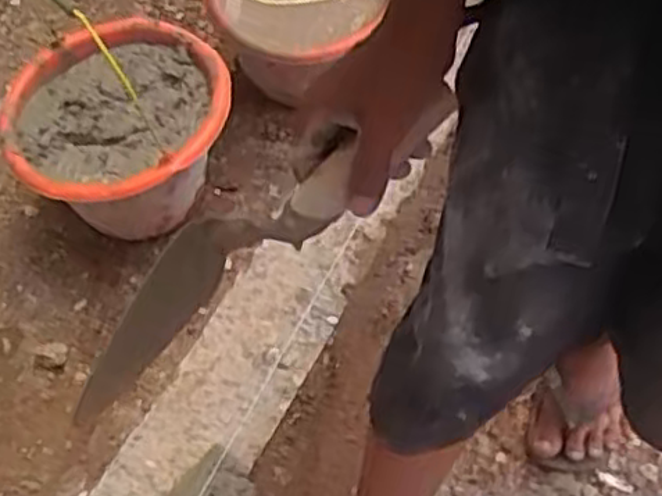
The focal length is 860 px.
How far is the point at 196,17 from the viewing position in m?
1.375

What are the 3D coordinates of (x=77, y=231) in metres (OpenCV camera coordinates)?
(-0.352, -0.024, 1.172)

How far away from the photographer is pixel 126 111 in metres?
1.068

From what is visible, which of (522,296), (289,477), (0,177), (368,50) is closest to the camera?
(368,50)

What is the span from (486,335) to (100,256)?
707 millimetres

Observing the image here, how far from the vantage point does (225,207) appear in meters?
1.207

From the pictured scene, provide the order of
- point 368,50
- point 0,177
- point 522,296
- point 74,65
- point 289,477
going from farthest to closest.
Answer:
point 0,177 → point 74,65 → point 289,477 → point 522,296 → point 368,50

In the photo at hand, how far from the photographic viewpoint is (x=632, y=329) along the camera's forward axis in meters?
0.751

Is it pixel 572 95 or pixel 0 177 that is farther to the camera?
pixel 0 177

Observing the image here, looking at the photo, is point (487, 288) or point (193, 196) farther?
point (193, 196)

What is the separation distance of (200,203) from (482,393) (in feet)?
2.112

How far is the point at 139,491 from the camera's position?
965mm

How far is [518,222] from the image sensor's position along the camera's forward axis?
555mm

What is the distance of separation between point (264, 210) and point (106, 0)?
0.471m

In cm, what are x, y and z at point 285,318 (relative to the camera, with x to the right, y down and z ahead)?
(-5.9, 9.1, 110.6)

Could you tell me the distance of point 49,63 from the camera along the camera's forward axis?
1097 millimetres

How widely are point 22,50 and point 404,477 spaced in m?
0.926

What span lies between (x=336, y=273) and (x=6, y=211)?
0.476 metres

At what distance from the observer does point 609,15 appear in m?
0.535

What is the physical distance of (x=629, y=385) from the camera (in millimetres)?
772

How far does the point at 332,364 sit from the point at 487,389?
18.08 inches

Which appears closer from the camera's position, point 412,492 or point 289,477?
point 412,492

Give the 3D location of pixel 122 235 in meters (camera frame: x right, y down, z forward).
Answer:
(-0.285, -0.018, 1.164)
